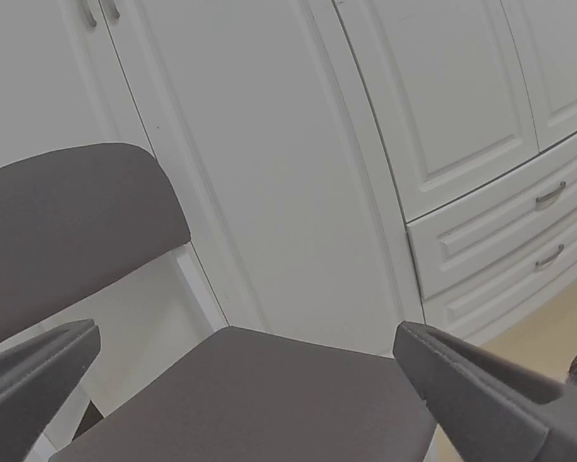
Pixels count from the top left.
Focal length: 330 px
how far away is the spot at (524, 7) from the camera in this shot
The depth of the spot at (524, 7) is 56.3 centimetres.
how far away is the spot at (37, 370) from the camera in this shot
The depth of the spot at (37, 370) is 6.4 centimetres.
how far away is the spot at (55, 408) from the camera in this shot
The depth of the spot at (55, 408) is 7.1 centimetres.
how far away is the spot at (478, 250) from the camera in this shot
The depth of the spot at (478, 250) is 70.1 centimetres.
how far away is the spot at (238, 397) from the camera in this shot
The depth of the spot at (238, 397) is 39.4 centimetres.
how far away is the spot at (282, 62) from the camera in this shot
The depth of the spot at (282, 62) is 51.8 centimetres.
